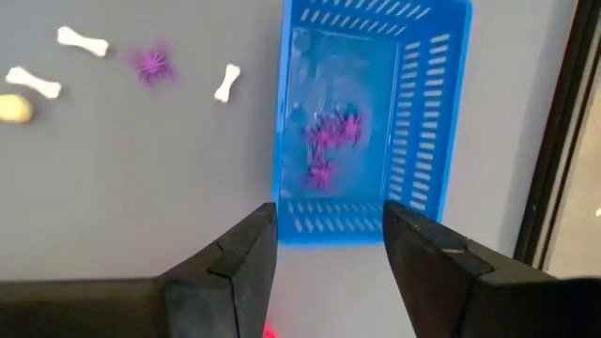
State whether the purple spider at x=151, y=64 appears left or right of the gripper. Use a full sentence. Relative to my fingers, the purple spider at x=151, y=64 is on my left.
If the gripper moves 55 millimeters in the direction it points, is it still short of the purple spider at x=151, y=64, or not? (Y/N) Y
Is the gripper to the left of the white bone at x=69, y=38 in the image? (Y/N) N
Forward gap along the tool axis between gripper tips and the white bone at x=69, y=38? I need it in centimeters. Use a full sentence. The approach-axis offset between the TCP and the white bone at x=69, y=38 is 9.7 centimeters.
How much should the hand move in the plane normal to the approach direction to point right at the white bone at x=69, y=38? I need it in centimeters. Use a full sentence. Move the gripper 14.6 centimeters to the left and 6.4 centimeters up.
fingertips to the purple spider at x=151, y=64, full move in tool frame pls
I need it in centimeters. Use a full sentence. It's 10.5 centimeters to the left, 4.9 centimeters up and 10.6 centimeters forward in the gripper's frame.
